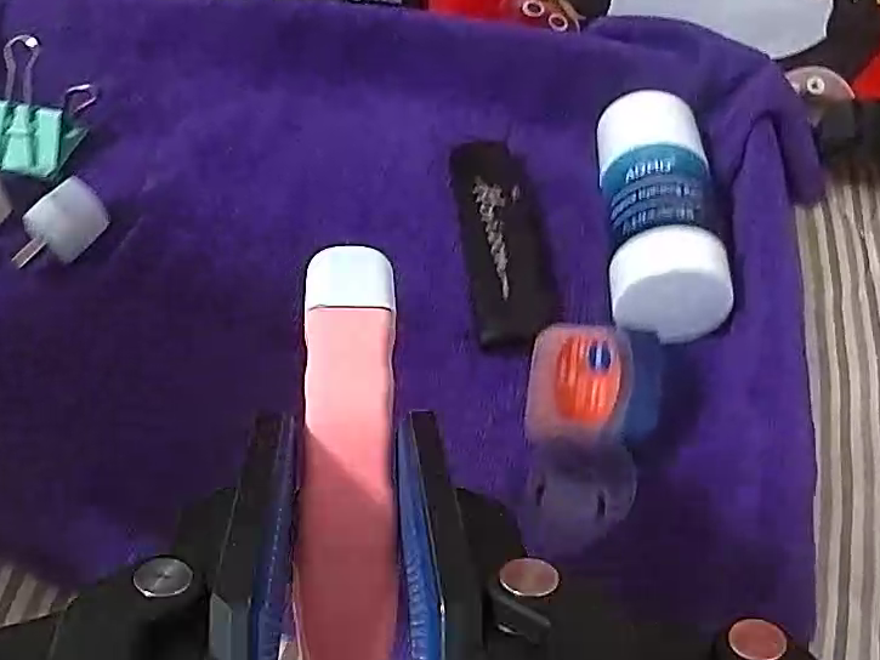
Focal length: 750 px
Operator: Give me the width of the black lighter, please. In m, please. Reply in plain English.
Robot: Measured across, the black lighter comes to 0.027m.
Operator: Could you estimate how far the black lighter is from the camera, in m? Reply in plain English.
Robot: In this image, the depth of the black lighter is roughly 0.222m.
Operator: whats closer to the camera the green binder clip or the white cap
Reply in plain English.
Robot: In the depth comparison of the green binder clip and the white cap, the closer one is the white cap.
